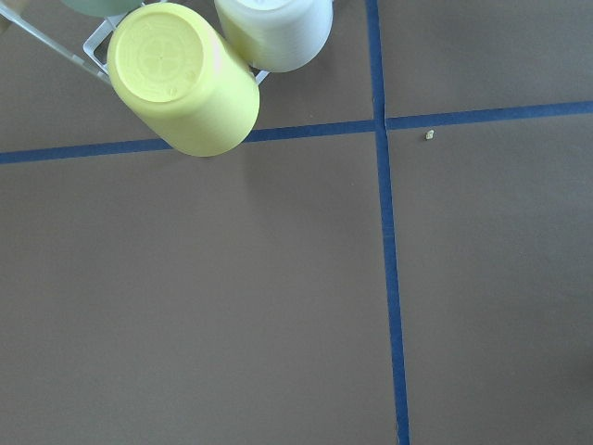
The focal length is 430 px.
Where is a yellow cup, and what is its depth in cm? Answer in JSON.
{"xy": [176, 71], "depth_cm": 20.7}
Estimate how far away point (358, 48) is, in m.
0.358
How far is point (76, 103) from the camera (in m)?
0.372
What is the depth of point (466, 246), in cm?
35.5
